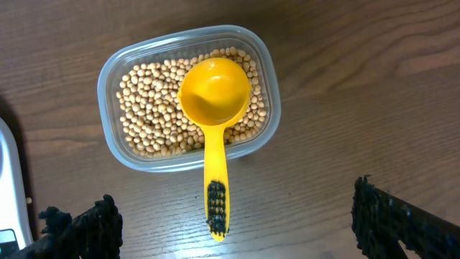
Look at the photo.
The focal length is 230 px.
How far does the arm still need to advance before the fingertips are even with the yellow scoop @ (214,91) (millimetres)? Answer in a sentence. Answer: Only counting the approach direction, the yellow scoop @ (214,91) is forward of the fingertip plane by 146 mm.
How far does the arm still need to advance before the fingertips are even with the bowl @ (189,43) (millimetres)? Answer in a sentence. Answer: Only counting the approach direction, the bowl @ (189,43) is forward of the fingertip plane by 157 mm.
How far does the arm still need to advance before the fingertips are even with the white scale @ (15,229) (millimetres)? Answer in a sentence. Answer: Only counting the approach direction, the white scale @ (15,229) is forward of the fingertip plane by 120 mm.
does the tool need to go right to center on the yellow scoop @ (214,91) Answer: no
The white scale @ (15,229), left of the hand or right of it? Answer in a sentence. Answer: Horizontally, the white scale @ (15,229) is offset from the gripper to the left.
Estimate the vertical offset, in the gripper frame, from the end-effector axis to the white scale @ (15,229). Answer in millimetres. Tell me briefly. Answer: Shift 144 mm down.
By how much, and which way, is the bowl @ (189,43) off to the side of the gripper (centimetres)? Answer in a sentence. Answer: The TCP must translate sideways to align with the bowl @ (189,43), by 3.7 cm left.
